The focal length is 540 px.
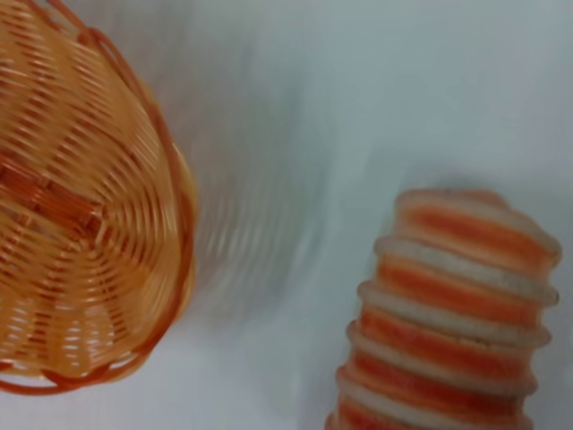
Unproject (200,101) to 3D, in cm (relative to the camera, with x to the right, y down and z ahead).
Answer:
(-3.7, -4.6, 22.0)

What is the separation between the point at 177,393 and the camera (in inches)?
8.53

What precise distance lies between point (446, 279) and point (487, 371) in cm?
2.9

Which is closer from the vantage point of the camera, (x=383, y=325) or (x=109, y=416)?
(x=383, y=325)

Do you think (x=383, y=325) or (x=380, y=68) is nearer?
(x=383, y=325)

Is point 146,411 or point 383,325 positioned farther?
point 146,411

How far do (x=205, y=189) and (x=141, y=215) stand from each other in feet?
0.089

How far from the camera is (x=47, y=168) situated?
0.218 metres

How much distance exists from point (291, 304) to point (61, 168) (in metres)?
0.105

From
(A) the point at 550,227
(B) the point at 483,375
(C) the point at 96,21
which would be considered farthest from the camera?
(C) the point at 96,21

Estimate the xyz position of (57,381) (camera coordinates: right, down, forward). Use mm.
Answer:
(-79, 55, 184)

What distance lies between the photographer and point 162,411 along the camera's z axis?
0.713 feet

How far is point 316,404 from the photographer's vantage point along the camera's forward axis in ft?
0.677

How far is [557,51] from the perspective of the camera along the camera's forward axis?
19.6 centimetres

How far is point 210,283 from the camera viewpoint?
0.216 meters

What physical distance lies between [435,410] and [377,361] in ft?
0.073

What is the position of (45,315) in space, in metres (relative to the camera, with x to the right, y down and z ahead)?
(-0.094, 0.038, 0.209)

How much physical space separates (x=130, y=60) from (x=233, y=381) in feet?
0.449

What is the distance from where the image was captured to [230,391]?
21.3 cm

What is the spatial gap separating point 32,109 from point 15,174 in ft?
0.088

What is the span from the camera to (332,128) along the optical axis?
210mm

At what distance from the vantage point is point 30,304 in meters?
0.211

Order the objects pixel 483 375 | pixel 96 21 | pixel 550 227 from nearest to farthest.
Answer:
pixel 483 375 < pixel 550 227 < pixel 96 21
